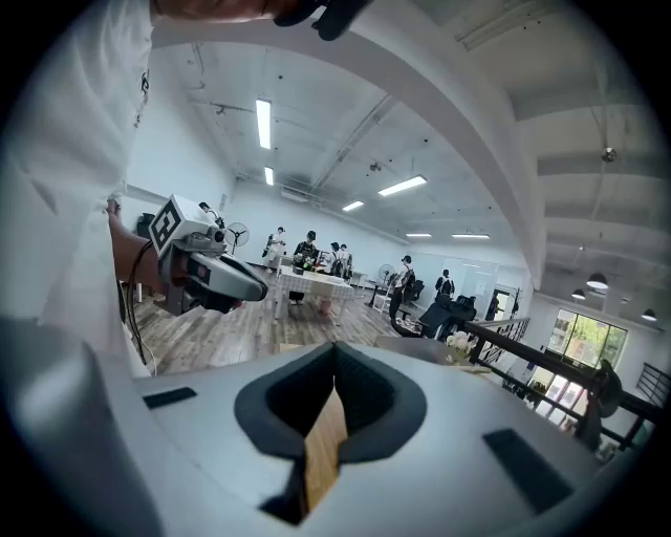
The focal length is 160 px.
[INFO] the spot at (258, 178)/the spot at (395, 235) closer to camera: the spot at (258, 178)
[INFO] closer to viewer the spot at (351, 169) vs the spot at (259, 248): the spot at (351, 169)
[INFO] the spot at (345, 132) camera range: 2.3 m
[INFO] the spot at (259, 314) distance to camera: 2.3 m
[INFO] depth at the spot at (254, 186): 4.7 m
